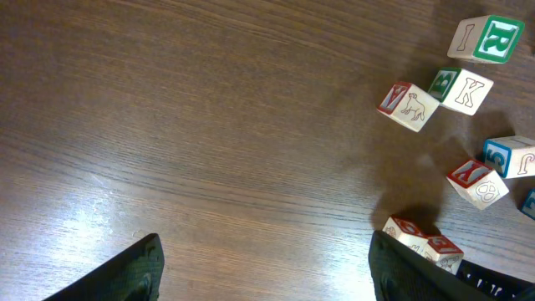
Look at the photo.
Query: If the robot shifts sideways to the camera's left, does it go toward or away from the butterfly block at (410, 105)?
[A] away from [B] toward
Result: A
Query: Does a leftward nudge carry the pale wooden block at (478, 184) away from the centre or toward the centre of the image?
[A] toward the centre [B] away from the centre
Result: A
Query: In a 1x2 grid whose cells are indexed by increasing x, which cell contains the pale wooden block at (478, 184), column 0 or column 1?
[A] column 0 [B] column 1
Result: B
